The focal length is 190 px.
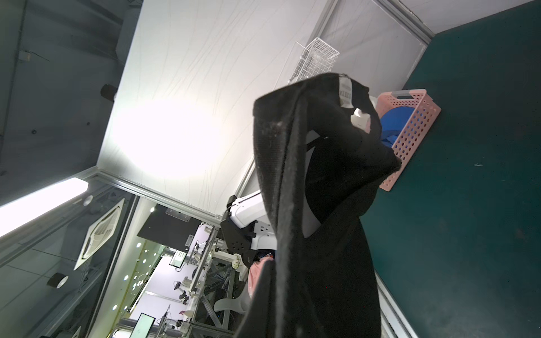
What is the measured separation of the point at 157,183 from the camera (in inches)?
29.75

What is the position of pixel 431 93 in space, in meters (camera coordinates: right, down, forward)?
(0.496, -0.212, 0.609)

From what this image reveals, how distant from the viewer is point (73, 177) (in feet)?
2.105

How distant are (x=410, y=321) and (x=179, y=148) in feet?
2.687

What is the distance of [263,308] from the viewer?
6.9 cm

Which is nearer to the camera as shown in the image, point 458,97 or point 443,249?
point 443,249

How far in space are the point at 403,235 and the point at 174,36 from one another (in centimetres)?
88.8

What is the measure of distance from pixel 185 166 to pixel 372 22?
2.819 ft

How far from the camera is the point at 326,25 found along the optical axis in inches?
26.89

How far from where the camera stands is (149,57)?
2.087 feet

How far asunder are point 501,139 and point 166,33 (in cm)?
93.3

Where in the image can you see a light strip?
[40,202]

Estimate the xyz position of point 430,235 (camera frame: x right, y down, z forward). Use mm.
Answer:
(356, 155, 441)

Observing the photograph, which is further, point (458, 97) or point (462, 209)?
point (458, 97)

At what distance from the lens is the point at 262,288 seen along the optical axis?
76 mm

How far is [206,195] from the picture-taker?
78.8 cm

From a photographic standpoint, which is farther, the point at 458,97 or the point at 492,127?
the point at 458,97

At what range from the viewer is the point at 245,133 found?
0.731 meters
